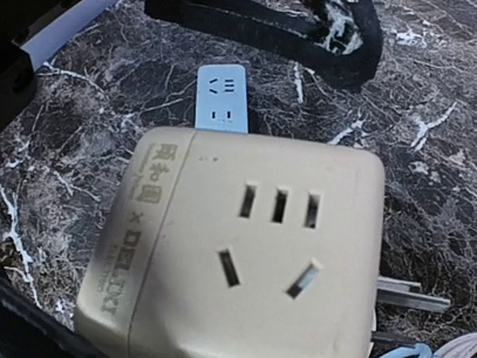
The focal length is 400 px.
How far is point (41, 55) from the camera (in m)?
0.48
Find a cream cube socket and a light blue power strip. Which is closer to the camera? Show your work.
Cream cube socket: at (231, 277), depth ≈ 7.1 cm
Light blue power strip: at (220, 83), depth ≈ 34.3 cm
Depths: 7.1 < 34.3
Answer: cream cube socket
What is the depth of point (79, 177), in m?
0.38
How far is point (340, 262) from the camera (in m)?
0.07
